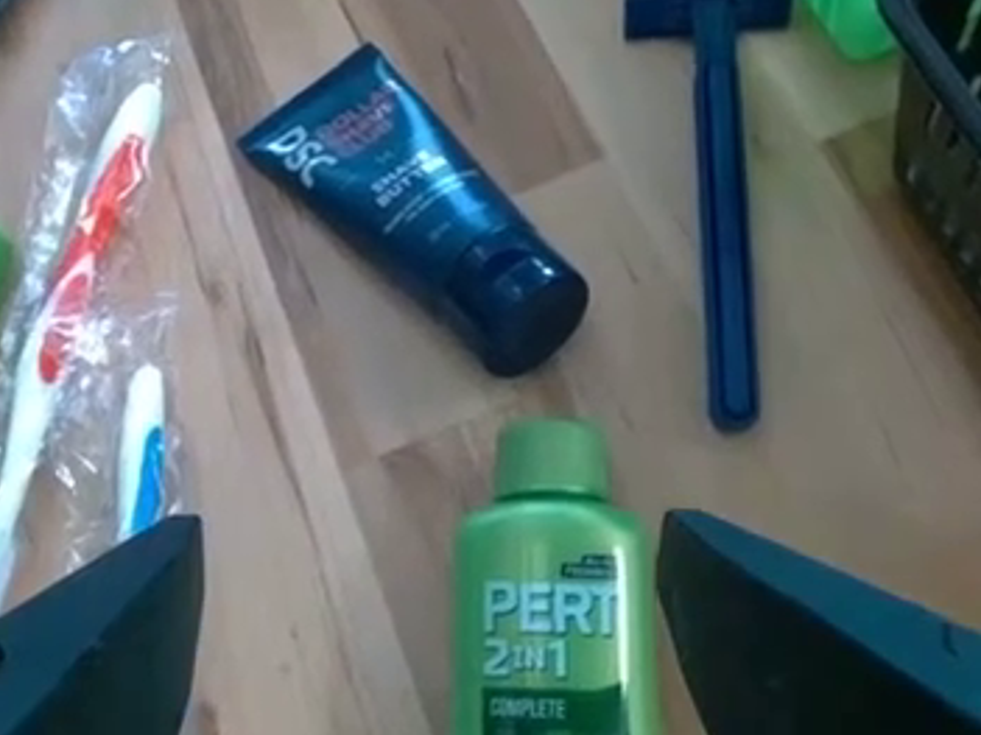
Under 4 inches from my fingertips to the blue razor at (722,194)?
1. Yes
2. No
2. No
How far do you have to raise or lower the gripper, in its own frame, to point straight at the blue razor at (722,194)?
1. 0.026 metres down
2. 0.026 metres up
2. 0.026 metres up
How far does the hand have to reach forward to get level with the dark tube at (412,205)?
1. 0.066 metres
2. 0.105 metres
2. 0.105 metres
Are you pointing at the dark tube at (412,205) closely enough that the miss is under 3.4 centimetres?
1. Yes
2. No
1. Yes
